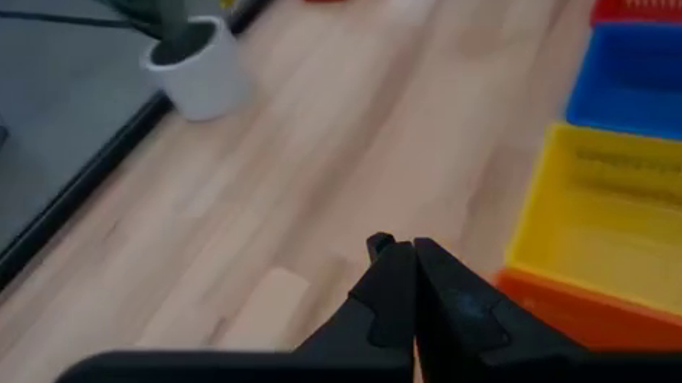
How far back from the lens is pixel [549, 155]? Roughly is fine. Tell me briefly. Maybe 30 cm.
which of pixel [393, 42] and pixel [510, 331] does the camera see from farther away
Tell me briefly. Pixel [393, 42] lies farther out.
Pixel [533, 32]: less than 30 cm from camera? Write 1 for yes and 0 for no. 0
